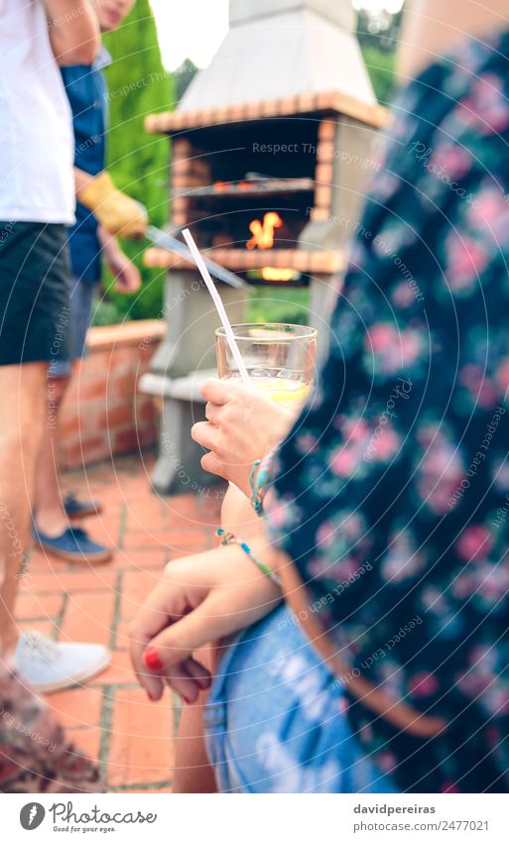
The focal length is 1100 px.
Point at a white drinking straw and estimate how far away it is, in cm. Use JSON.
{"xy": [217, 303], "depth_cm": 90.5}
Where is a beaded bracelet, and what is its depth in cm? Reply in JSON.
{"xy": [261, 480], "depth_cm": 80.2}
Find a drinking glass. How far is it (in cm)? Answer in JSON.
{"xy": [272, 359], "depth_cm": 90.7}
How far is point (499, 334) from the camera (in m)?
0.669
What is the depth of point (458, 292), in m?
0.669
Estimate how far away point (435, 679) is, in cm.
72.4
